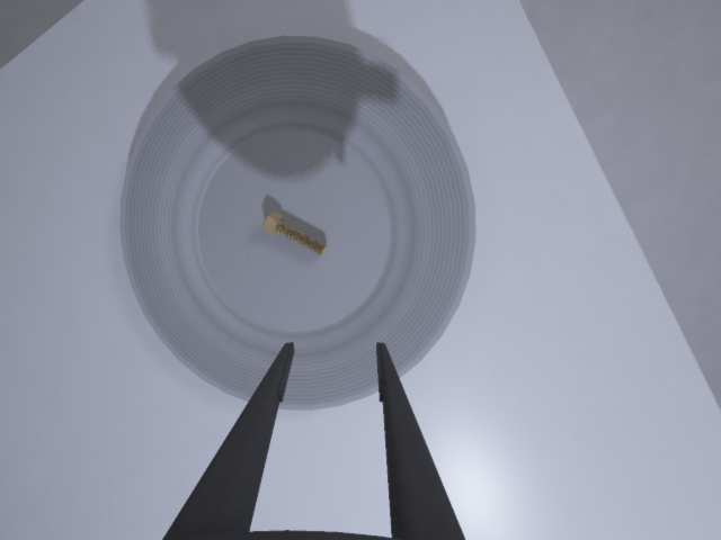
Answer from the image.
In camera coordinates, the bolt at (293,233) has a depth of nineteen centimetres.
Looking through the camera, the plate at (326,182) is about nineteen centimetres away.
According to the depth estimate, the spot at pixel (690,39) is seventy-four centimetres from the camera.
